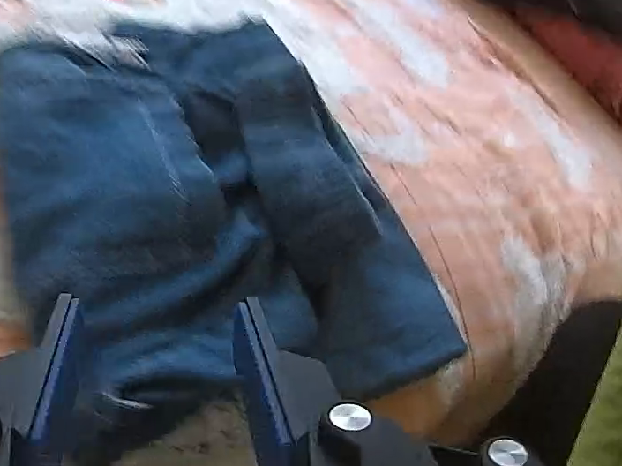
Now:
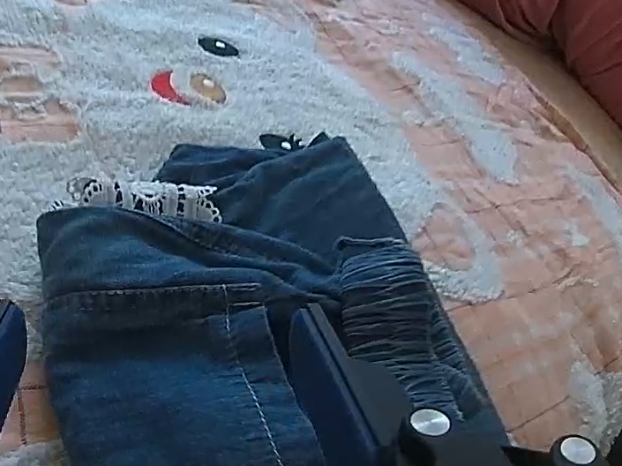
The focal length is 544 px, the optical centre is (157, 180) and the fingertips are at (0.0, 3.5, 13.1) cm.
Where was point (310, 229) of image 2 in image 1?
[228, 81]
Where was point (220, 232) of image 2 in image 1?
[146, 72]
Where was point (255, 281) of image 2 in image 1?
[175, 96]
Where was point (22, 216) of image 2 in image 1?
out of view
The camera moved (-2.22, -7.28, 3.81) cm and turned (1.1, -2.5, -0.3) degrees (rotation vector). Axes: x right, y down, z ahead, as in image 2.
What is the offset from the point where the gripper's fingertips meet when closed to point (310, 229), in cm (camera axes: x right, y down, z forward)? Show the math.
Match in image 1: (228, 81)
Lens distortion: small
With the camera's turn undone = (228, 81) rotated by (-1.1, 2.5, 0.3) degrees = (253, 92)
Disparity in y = 92 − 229 = -137 px
Pixels from centre = 92 − 180 = -88 px
Depth = (focal length × move down − pixels from centre × move ahead) ÷ disparity = (544 × (-7.28) − (-88) × 3.81) ÷ (-137) = (-3960.32 − (-335.28)) ÷ (-137) = -3625.04 ÷ (-137) = 26.5 cm
Right of the camera ≈ 7.6 cm
Down from the camera ≈ 2.5 cm
Offset = (right, down, depth) − fingertips = (7.6, 2.5, 26.5) − (0.0, 3.5, 13.1) = (7.6, -1.0, 13.4) cm
Would the fingertips close on that exact spot? no
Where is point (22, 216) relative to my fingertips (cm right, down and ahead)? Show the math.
Match in image 1: out of view, so can't triangulate
Estimated depth ≈ 24.9 cm
Right of the camera = (x − centre x) × depth ÷ focal length = (22 − 157) × 24.9 ÷ 544 = -6.2 cm
Down from the camera = (y − centre y) × depth ÷ focal length = (216 − 180) × 24.9 ÷ 544 = 1.6 cm
Offset = (right, down, depth) − fingertips = (-6.2, 1.6, 24.9) − (0.0, 3.5, 13.1) = (-6.2, -1.9, 11.8) cm
Would the fingertips close on that exact spot? no
